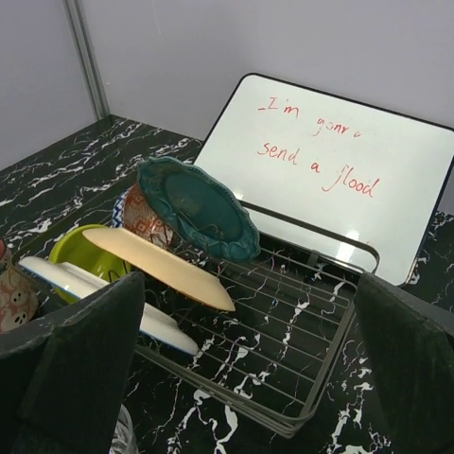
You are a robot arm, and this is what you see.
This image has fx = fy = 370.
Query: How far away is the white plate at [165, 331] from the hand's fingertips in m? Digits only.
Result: 0.236
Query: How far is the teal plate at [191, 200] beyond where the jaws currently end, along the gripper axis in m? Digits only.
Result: 0.298
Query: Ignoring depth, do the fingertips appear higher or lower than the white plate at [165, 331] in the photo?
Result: higher
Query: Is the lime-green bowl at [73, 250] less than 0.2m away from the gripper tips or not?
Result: no
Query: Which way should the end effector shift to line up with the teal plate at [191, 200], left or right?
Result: left
